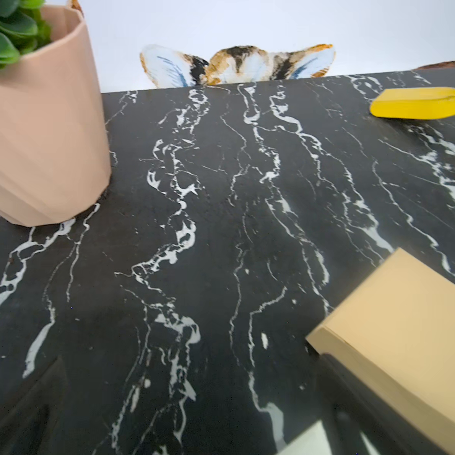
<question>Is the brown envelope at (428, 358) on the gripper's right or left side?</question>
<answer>right</answer>
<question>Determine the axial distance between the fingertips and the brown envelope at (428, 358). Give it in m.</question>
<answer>0.035</answer>
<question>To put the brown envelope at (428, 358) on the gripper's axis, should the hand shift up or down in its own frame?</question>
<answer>down</answer>
